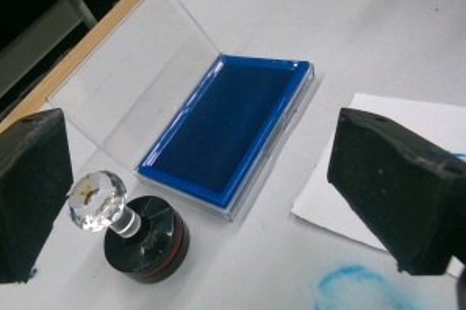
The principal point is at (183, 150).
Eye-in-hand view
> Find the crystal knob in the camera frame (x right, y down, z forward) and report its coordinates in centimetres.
[-4.4, 3.0, 17.6]
